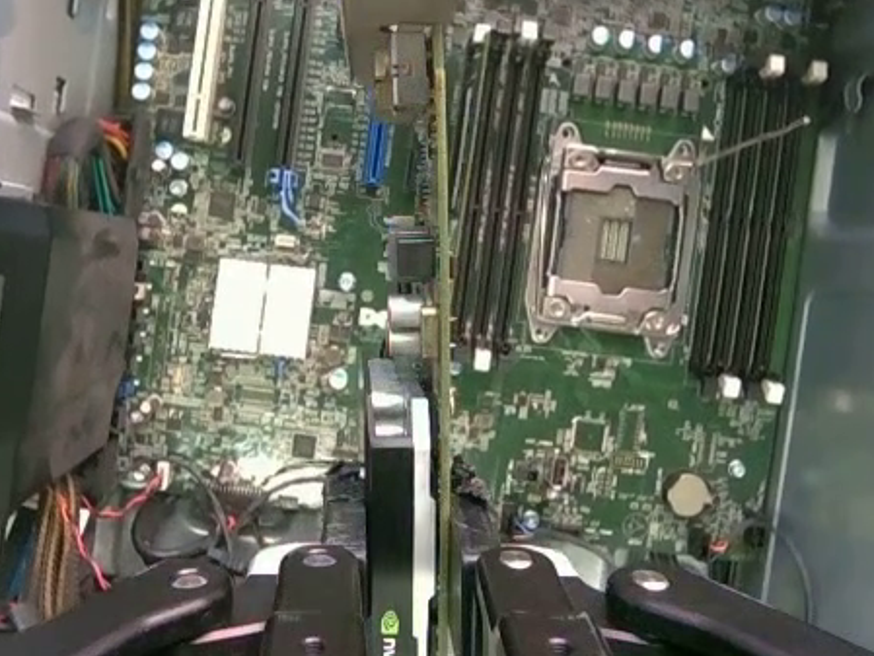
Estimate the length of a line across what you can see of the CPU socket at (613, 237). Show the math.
Physical span: about 8.3 cm
Edge pixels: (602, 330), (625, 152)
Span in the image = sqrt((625 - 602)^2 + (330 - 152)^2) = 179 px
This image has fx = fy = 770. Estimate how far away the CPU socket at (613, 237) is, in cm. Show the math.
Distance = focal length * physical span / span in the image = 770 * 8.3 / 179 = 35.7 cm
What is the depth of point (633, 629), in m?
0.095
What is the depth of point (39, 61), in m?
0.273
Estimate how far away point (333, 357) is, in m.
0.355
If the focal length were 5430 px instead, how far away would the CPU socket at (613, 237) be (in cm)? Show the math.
Distance = focal length * physical span / span in the image = 5430 * 8.3 / 179 = 251.8 cm
